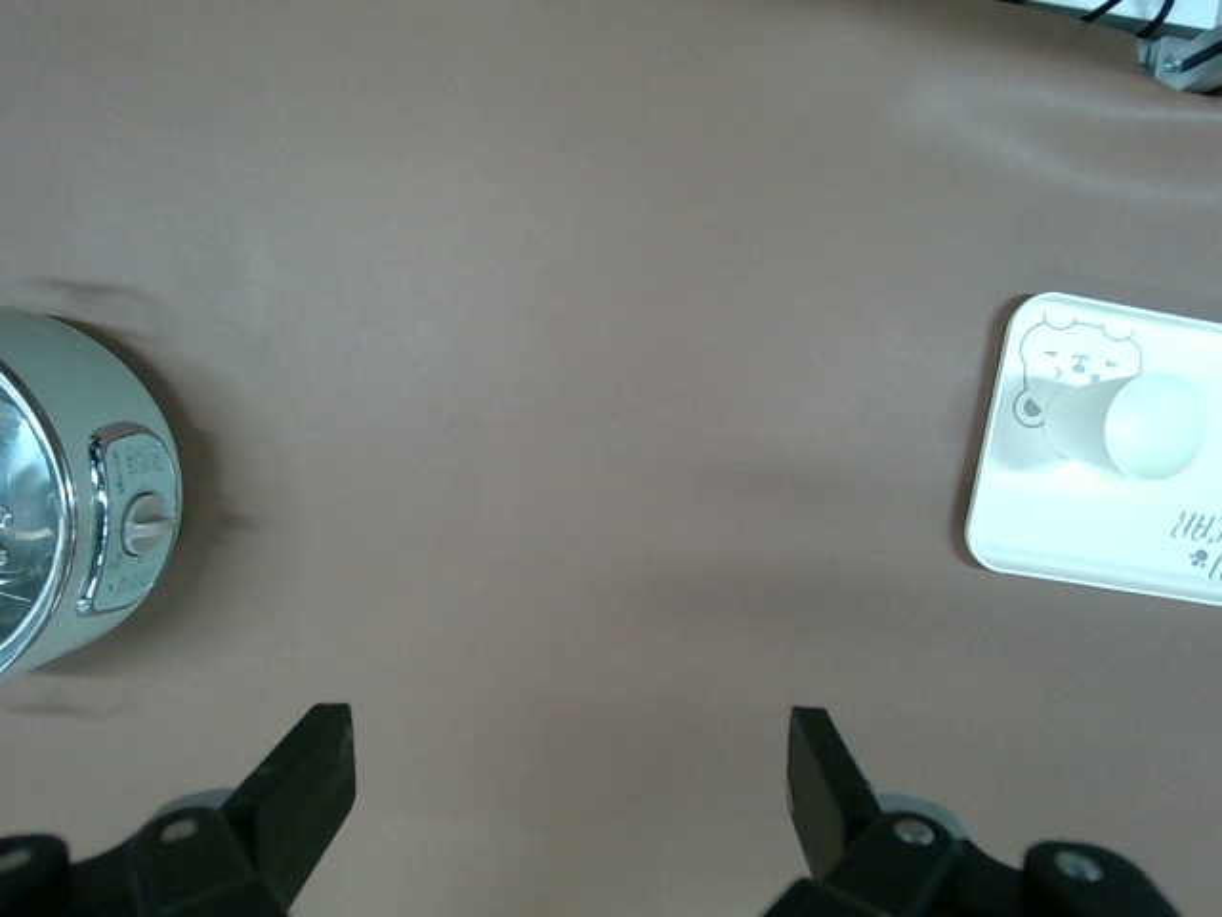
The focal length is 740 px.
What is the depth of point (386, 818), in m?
0.58
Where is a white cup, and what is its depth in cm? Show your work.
Position in the image: (1138, 428)
Endpoints: (1126, 379), (1126, 476)
Size in pixels = 476 - 379 = 97 px
Actual size ≈ 6.6 cm
Distance = focal length * actual size / size in pixels = 740 * 6.6 / 97 = 50.4 cm
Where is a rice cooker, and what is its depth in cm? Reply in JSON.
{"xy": [90, 488], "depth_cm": 43.2}
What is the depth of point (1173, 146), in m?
0.57
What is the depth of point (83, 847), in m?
0.57
